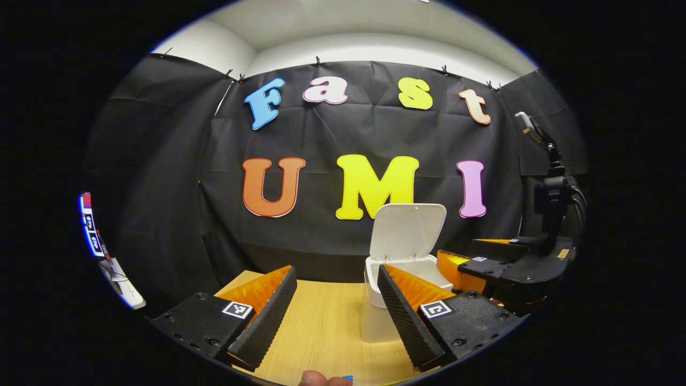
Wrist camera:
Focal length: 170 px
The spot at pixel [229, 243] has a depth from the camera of 69.3 centimeters.
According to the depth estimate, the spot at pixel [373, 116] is 69.2 centimeters from the camera.
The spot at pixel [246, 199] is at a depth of 70.1 centimeters.
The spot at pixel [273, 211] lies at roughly 69.1 centimeters from the camera.
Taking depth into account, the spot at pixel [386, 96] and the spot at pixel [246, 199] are 88.0 centimeters apart.
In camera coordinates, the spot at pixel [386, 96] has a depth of 70.5 centimeters.
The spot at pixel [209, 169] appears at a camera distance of 70.5 centimeters.
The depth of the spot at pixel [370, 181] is 67.4 centimeters.
